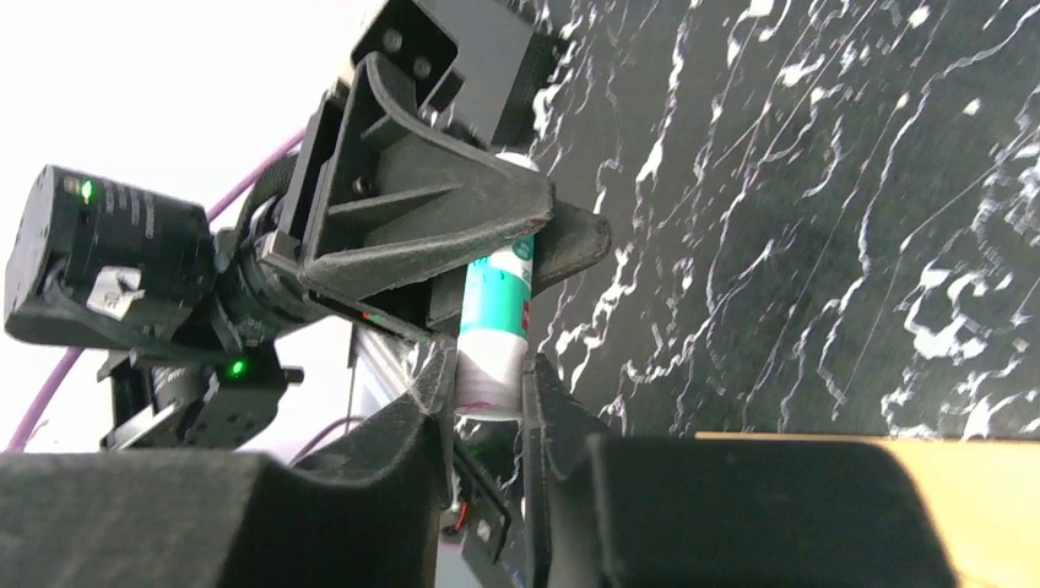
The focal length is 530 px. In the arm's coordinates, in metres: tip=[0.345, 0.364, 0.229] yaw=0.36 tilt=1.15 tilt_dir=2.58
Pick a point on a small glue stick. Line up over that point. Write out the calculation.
Small glue stick: pixel (496, 294)
Where the gripper would land: (828, 317)
Offset right in the picture ≈ -0.001 m
Offset up in the picture ≈ 0.019 m
Picture right, in the arm's axes = (cos(yaw), sin(yaw)) = (cos(0.36), sin(0.36)) = (0.936, 0.352)
Picture up, in the arm's axes = (-sin(yaw), cos(yaw)) = (-0.352, 0.936)
Move = offset right × picture right + offset up × picture up = -0.001 × (0.936, 0.352) + 0.019 × (-0.352, 0.936) = (-0.008, 0.017) m
Target = tip + move = (0.345, 0.364) + (-0.008, 0.017) = (0.337, 0.381) m
Distance to move = √((-0.008)² + 0.017²) = 0.019 m
Already lined up (within 0.02 m)? 0.019 < 0.02, so yes
